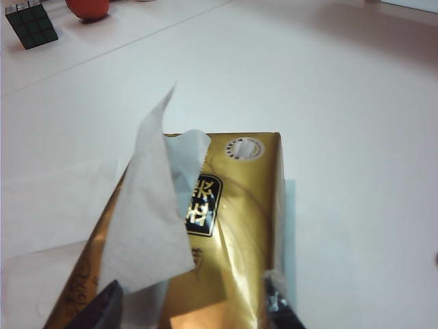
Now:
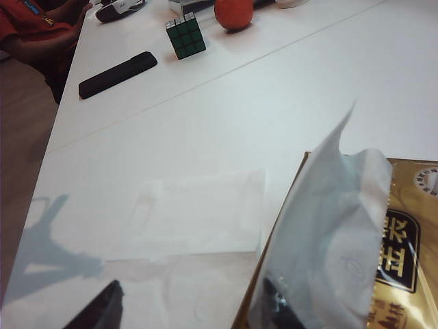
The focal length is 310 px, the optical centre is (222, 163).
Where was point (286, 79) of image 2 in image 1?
[141, 70]
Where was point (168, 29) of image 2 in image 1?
[7, 15]
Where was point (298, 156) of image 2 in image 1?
hidden
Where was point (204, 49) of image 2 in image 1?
[56, 38]
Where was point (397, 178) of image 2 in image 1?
[211, 149]
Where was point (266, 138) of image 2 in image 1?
[119, 127]
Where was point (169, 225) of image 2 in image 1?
[8, 226]
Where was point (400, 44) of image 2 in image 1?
[239, 41]
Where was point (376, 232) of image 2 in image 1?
[189, 193]
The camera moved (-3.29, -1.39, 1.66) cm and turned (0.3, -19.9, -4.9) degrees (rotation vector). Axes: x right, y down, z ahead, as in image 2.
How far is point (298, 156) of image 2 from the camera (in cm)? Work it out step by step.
Same point in image 1: hidden, so can't triangulate
Depth ≈ 29.2 cm
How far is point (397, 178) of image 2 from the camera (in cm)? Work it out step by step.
Same point in image 1: (211, 149)
Lens distortion: small
Corrected for the turn = (211, 149) rotated by (-0.3, 19.9, 4.9) degrees = (323, 154)
Shift in x = 323 - 397 = -74 px
Pixels from centre = 323 - 222 = 101 px
Depth = (focal length * move right - pixels from centre * move ahead) / shift = (310 * (-3.29) - 101 * 1.66) / (-74) = (-1019.9 - 167.66) / (-74) = -1187.56 / (-74) = 16.0 cm
